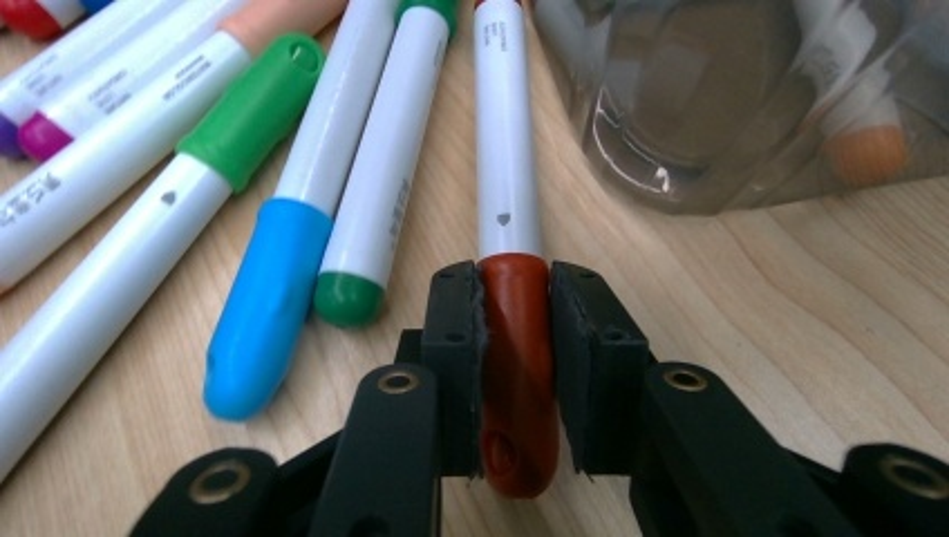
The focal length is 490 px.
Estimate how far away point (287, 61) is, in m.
0.13
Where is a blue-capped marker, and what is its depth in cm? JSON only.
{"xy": [285, 236], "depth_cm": 10.6}
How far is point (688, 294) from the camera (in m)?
0.12
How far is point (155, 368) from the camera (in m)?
0.11
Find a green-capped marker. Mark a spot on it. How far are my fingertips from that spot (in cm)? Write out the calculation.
Where the fingertips would meet: at (512, 306), depth: about 11.2 cm
Green-capped marker: at (374, 168), depth: about 11.5 cm
Ahead = object depth - fingertip depth = 11.5 - 11.2 = 0.3 cm
Right of the fingertips: about -3.2 cm
Down from the fingertips: about -3.2 cm
Distance = sqrt(ahead^2 + right^2 + down^2) = sqrt(0.3^2 + (-3.2)^2 + (-3.2)^2) = 4.5 cm
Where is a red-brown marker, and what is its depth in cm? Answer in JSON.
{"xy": [509, 240], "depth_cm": 9.5}
